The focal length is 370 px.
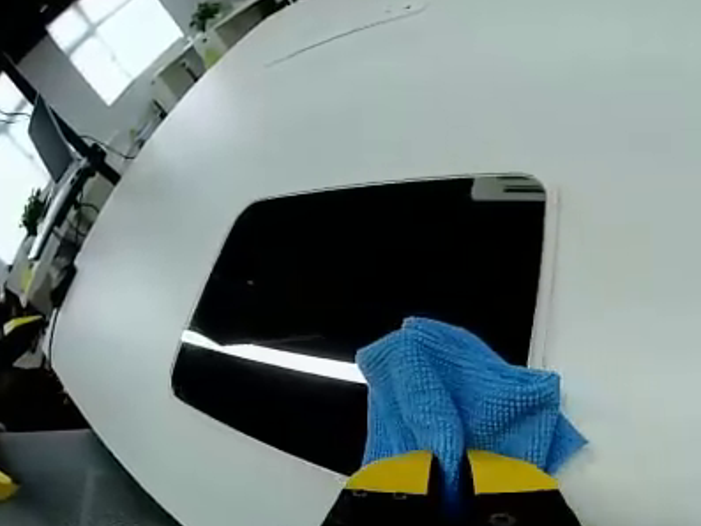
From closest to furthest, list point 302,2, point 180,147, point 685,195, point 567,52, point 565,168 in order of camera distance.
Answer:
1. point 685,195
2. point 565,168
3. point 567,52
4. point 180,147
5. point 302,2

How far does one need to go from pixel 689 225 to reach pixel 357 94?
28.3cm

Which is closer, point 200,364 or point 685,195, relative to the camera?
point 685,195

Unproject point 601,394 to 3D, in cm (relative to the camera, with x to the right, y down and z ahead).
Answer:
(8.8, 4.7, 10.5)

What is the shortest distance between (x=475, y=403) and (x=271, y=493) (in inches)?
4.50

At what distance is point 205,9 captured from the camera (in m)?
3.265

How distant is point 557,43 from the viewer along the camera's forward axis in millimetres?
229

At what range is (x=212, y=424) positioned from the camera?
19.3 centimetres

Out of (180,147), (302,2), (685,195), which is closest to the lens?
(685,195)

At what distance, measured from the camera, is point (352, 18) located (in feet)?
1.668

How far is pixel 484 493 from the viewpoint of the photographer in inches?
2.87

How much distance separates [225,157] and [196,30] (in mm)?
4331

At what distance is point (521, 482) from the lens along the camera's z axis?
0.075 m

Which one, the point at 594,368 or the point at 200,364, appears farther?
the point at 200,364

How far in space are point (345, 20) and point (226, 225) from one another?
1.418 ft

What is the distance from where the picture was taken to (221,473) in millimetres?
174

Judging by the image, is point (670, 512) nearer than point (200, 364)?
Yes

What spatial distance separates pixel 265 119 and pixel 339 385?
13.13 inches

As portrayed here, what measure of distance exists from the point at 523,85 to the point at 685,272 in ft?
0.559

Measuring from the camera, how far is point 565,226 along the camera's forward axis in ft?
0.482

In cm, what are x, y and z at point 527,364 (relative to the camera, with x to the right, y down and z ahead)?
(6.4, 3.7, 12.1)

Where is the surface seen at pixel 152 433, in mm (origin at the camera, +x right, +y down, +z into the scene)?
(-151, 117, 223)

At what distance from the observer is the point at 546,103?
196 millimetres
